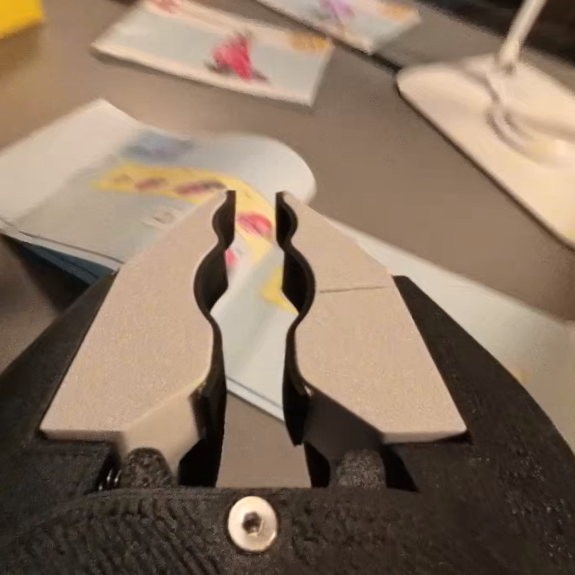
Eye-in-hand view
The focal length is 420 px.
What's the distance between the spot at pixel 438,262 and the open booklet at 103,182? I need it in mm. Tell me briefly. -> That's roughly 215 millimeters.
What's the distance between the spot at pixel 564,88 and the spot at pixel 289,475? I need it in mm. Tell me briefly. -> That's roughly 453 millimeters.
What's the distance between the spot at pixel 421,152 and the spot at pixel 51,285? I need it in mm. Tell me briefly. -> That's roughly 278 millimeters.
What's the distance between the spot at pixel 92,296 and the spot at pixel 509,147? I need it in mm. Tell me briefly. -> That's roughly 358 millimeters.
